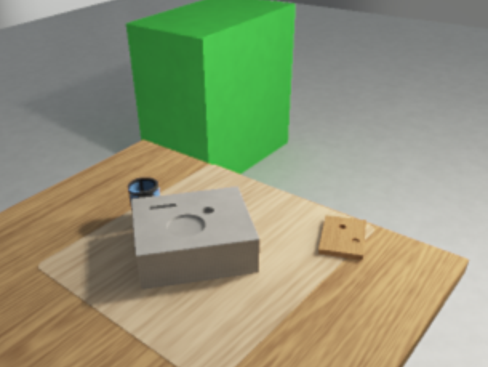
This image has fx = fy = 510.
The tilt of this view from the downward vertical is 60°.
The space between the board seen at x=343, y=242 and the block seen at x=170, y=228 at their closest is 9.2 centimetres.
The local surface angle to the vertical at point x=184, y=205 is 89°.
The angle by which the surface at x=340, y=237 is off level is 1°.
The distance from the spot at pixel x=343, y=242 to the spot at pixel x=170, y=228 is 25.0 centimetres.
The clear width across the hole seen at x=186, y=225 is 5.4 centimetres.
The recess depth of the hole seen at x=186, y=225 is 0.5 centimetres.
